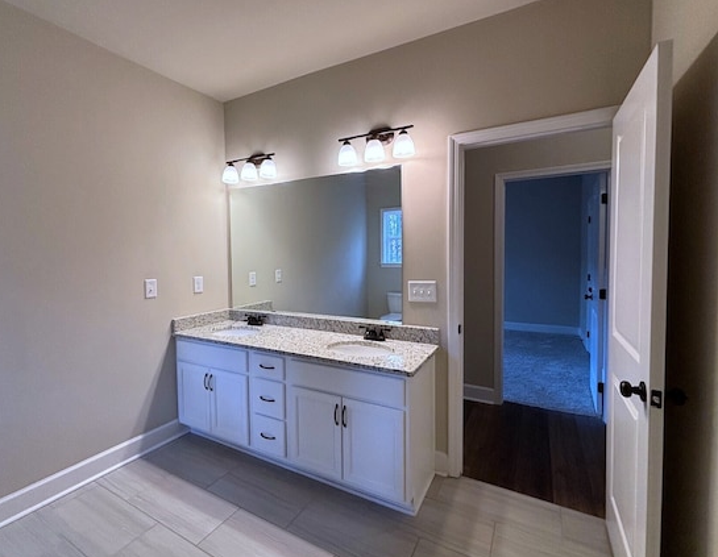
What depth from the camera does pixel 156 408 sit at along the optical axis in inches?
98.1

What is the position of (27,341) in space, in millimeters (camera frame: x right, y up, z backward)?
(-1772, -336, -1799)

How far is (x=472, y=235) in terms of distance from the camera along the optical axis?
129 inches

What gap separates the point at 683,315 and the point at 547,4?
1.61m

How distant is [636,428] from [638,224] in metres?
0.71

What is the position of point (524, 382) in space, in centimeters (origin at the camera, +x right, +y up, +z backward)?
(171, -107, -382)

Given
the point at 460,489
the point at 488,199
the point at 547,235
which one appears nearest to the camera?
the point at 460,489

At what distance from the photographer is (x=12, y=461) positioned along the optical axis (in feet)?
5.82

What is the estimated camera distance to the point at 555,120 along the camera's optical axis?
182 cm

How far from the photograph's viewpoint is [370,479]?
6.20ft

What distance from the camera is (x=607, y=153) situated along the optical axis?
2.79m

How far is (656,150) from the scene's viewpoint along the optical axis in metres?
1.12

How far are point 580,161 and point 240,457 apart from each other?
331cm

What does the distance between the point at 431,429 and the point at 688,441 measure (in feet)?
3.84

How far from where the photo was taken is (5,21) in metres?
1.65

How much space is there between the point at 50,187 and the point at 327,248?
5.63ft

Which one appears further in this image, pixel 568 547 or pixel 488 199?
pixel 488 199

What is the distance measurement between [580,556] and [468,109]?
226cm

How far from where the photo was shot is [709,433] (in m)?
1.11

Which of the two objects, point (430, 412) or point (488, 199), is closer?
point (430, 412)

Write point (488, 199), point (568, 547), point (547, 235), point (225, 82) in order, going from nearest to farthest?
point (568, 547)
point (225, 82)
point (488, 199)
point (547, 235)

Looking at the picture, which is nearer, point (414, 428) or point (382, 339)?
point (414, 428)

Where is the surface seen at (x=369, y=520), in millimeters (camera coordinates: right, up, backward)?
(47, -1236, -1852)
